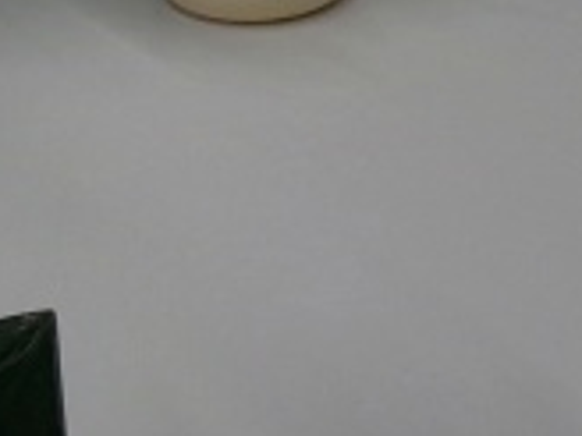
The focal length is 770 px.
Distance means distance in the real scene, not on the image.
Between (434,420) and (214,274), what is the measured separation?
0.083 meters

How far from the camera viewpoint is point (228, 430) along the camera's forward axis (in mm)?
188

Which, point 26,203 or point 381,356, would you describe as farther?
point 26,203

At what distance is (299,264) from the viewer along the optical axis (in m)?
0.237

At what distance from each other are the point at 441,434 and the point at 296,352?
1.82 inches

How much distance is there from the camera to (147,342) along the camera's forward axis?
0.214 meters

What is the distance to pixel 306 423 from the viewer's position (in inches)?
7.39

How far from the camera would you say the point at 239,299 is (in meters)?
0.226

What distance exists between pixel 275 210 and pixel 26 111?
0.125 metres

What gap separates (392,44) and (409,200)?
0.403 feet

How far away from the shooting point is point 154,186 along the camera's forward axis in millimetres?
275

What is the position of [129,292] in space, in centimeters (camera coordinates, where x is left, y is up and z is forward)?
(4.7, -2.2, 23.1)

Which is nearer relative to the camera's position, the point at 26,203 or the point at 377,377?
the point at 377,377

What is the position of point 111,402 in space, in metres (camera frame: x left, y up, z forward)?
(0.046, -0.047, 0.197)

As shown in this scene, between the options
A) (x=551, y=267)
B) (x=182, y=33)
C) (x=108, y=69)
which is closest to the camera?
(x=551, y=267)

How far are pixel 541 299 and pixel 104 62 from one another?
0.747ft

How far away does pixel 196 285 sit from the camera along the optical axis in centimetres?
23.2

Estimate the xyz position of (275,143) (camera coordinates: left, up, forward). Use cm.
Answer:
(0.5, 2.7, 29.5)

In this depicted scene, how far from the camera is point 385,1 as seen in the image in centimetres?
40.0

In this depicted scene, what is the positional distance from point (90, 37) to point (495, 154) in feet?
0.670

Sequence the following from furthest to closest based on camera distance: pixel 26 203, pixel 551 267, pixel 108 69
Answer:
pixel 108 69
pixel 26 203
pixel 551 267

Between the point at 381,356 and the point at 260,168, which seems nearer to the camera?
the point at 381,356

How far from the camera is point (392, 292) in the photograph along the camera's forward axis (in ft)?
0.738
